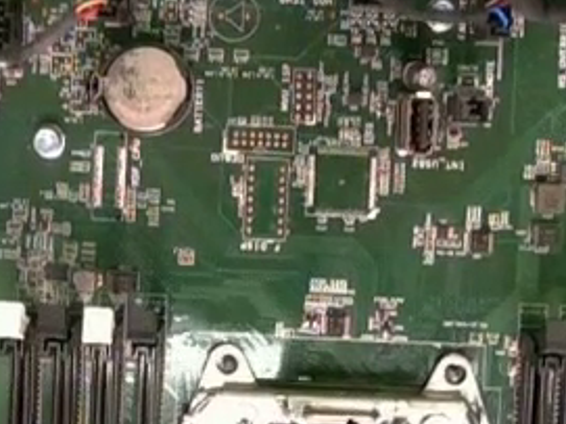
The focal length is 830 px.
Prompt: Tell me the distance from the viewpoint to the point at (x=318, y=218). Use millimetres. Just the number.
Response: 205

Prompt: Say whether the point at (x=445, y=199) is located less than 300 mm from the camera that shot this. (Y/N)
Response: Y

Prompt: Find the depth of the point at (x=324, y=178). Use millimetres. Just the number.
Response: 204

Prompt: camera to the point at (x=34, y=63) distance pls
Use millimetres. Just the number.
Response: 200

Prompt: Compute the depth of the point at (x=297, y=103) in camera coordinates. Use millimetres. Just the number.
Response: 201

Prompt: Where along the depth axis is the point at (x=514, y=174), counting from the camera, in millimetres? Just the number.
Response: 204

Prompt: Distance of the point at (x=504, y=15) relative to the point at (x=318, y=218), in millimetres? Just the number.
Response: 65

